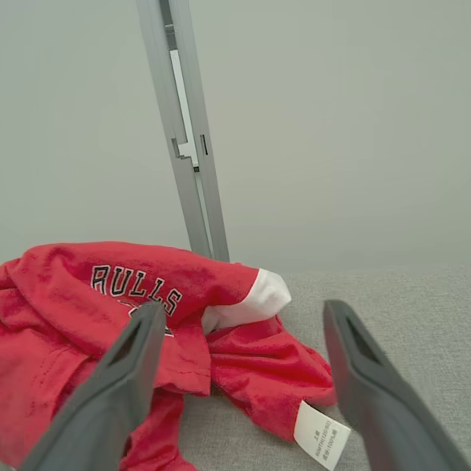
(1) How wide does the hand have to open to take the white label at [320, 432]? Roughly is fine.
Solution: approx. 1 in
